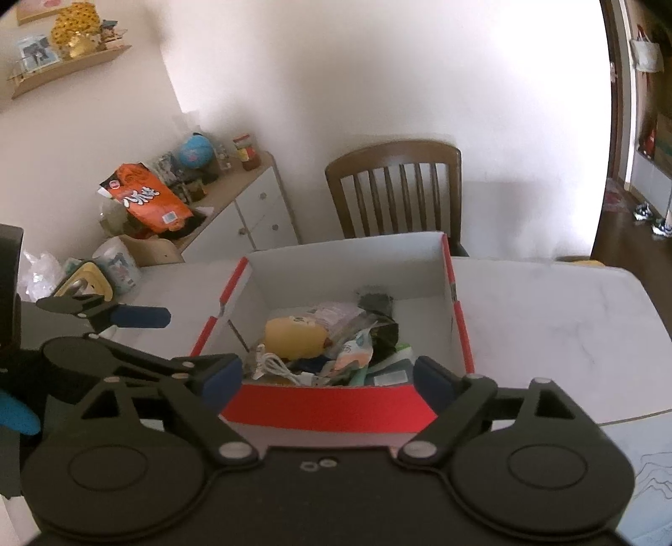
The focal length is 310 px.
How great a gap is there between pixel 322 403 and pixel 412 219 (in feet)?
3.161

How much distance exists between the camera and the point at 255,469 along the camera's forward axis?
0.168 feet

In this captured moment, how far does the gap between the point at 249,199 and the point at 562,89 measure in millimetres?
1139

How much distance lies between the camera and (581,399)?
254mm

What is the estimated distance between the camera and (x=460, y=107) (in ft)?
2.701

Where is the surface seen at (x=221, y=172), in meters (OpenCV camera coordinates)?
(-0.445, -0.473, 1.178)

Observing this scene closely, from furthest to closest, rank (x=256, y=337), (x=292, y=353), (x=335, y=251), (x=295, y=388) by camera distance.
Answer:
1. (x=256, y=337)
2. (x=335, y=251)
3. (x=292, y=353)
4. (x=295, y=388)

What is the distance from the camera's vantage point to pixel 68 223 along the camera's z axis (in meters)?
0.668

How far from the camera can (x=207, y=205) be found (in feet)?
3.031

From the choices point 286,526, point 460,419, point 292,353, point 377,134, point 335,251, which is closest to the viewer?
point 286,526

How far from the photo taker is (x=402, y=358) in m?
0.328

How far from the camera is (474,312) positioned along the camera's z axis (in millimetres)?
395

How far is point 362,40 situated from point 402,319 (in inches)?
34.95

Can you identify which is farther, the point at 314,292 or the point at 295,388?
the point at 314,292

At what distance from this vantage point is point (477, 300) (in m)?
0.408

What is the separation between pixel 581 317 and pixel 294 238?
1126mm

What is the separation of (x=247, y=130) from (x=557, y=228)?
1.275 meters

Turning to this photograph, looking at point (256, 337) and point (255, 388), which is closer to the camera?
point (255, 388)

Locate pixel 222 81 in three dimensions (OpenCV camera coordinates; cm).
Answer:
(-40.2, -77.9, 94.6)

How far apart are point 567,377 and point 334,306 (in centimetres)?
31.5

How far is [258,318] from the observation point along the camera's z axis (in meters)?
0.462

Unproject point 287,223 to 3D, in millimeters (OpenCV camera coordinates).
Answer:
(-171, -261, 1248)
